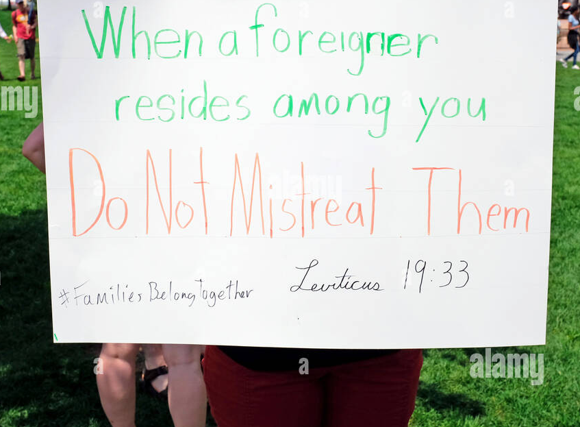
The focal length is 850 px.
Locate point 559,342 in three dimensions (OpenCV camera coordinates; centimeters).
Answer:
(168, 80, 523)

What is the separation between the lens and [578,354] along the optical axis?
5061mm

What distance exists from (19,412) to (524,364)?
2.85m

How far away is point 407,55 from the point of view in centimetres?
226

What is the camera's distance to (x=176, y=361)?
134 inches

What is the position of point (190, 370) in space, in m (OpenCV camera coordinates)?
(-0.40, 0.63, 3.41)

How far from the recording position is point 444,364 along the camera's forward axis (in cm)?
499

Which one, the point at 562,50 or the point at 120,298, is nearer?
the point at 120,298

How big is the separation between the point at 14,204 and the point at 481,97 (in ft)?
23.6

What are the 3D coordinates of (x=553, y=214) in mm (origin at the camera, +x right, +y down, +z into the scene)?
(2585, 7, 8245)

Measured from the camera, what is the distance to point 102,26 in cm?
227

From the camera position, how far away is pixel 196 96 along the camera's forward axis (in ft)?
7.55

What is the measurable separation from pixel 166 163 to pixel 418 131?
0.69 meters

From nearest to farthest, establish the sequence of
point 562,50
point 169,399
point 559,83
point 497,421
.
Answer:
point 169,399 → point 497,421 → point 559,83 → point 562,50

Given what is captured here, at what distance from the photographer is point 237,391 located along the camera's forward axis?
2.34m

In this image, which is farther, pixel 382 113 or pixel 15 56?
pixel 15 56

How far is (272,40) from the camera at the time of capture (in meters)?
2.27

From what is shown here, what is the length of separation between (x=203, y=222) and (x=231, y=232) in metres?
0.08

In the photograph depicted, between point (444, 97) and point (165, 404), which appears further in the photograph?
point (165, 404)

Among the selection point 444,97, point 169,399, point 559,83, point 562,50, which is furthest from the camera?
point 562,50

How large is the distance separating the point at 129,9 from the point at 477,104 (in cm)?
96

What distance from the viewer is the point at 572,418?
4295 mm

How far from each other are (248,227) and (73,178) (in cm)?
50
